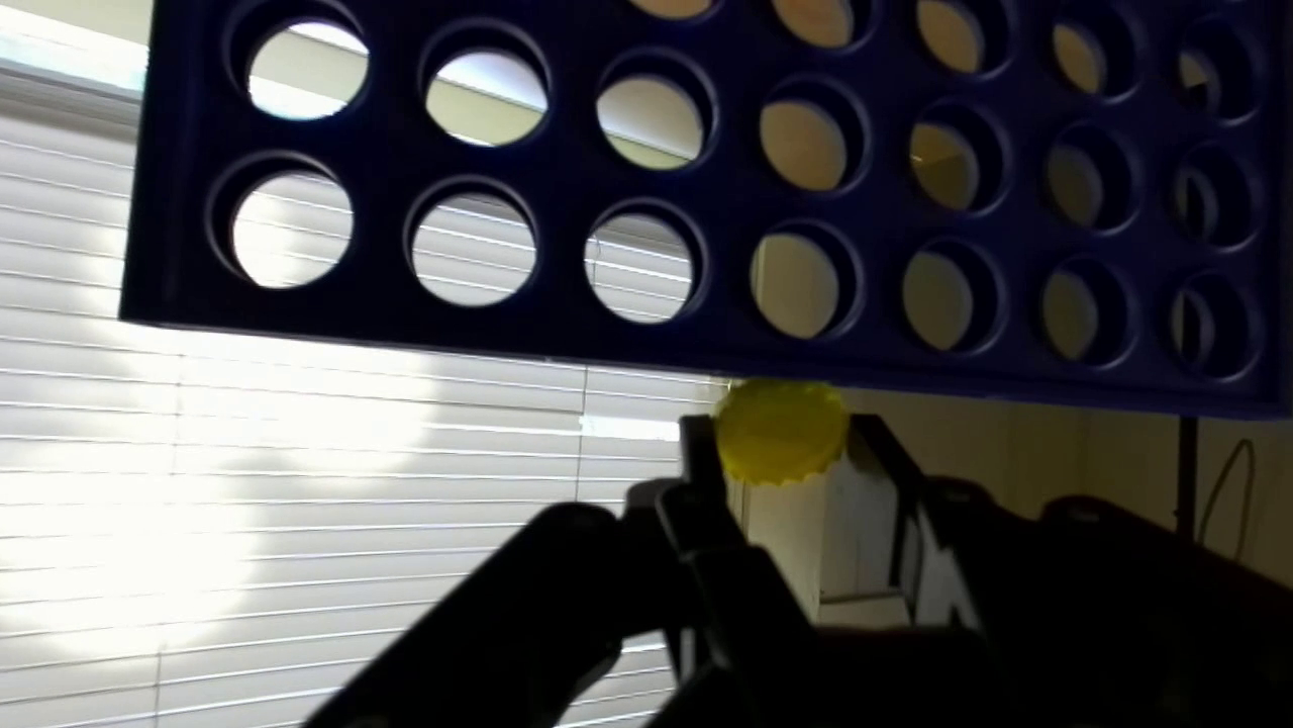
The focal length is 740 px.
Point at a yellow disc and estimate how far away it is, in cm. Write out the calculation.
Position in the image: (780, 432)
Edge pixels: (781, 380), (781, 485)
Apparent size = 485 - 380 = 105 px
Real size: about 2.3 cm
Depth = focal length * real size / apparent size = 740 * 2.3 / 105 = 16.2 cm
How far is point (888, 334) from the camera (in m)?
0.168
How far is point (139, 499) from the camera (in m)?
0.518
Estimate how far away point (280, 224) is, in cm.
56.7
